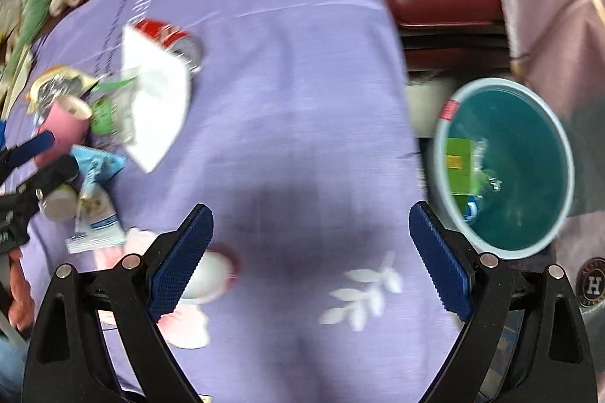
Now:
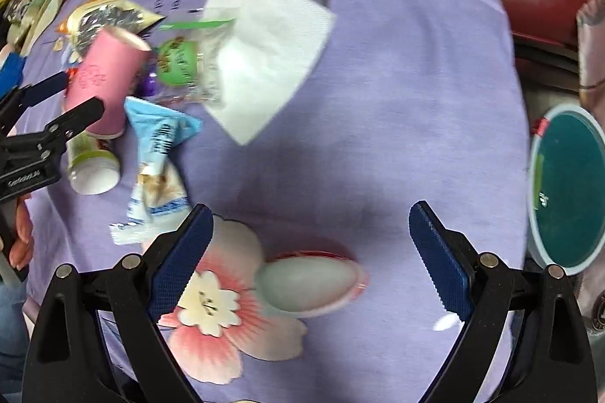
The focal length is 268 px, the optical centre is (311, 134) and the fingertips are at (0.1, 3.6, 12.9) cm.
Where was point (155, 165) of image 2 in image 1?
[88, 191]
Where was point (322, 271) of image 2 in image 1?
[207, 265]
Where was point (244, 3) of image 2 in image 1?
[140, 62]
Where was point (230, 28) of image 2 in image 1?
[135, 83]
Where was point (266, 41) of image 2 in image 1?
[156, 90]
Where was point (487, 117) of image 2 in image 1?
[349, 113]
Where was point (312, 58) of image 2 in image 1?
[184, 97]
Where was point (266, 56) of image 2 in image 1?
[157, 101]
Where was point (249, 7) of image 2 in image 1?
[143, 65]
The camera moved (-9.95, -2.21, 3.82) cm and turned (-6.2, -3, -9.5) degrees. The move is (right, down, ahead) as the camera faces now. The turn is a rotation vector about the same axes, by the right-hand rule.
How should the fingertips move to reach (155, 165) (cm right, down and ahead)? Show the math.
Same point in image 1: (88, 191)
Lens distortion: too large to triangulate
Estimated depth: about 16.7 cm
Right of the camera: about -11.1 cm
Down from the camera: about 2.2 cm
Offset = (right, down, depth) - fingertips = (-11.1, 2.2, 16.7) - (0.1, 3.6, 12.9) = (-11.2, -1.4, 3.8) cm
If I closed now, would that point be between the fingertips? no
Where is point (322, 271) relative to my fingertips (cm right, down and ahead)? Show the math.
Same point in image 1: (207, 265)
Lens distortion: too large to triangulate
Estimated depth: about 15.4 cm
Right of the camera: about 0.7 cm
Down from the camera: about 8.7 cm
Offset = (right, down, depth) - fingertips = (0.7, 8.7, 15.4) - (0.1, 3.6, 12.9) = (0.6, 5.1, 2.5) cm
If I closed now, would that point be between the fingertips? no
